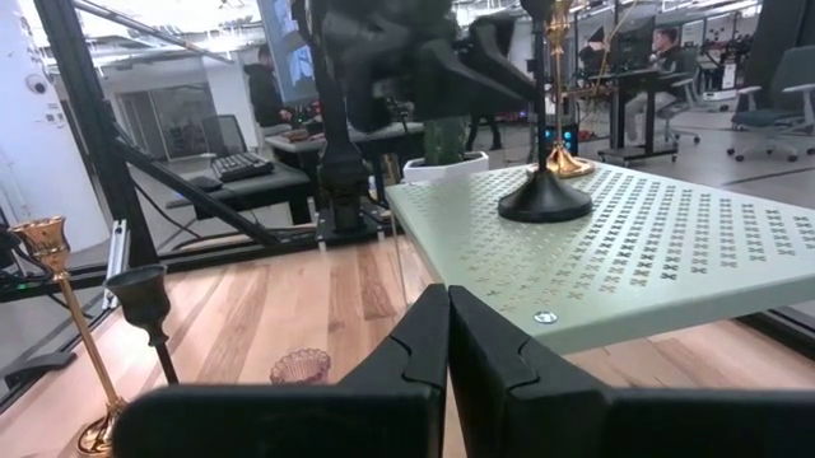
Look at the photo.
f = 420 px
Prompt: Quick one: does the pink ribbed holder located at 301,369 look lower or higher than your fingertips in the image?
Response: lower

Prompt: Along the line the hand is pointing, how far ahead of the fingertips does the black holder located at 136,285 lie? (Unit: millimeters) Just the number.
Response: 114

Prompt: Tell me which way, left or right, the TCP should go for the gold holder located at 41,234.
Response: left

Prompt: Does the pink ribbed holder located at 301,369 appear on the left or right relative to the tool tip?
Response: left

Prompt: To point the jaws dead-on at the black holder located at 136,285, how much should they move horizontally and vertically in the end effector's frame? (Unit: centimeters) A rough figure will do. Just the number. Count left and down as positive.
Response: [17, 5]

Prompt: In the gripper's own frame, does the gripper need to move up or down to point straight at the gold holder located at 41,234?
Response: down

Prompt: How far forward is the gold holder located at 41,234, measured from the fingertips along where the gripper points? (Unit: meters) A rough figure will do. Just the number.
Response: 0.17

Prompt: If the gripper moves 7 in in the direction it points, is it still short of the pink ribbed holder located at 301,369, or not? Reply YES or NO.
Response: NO

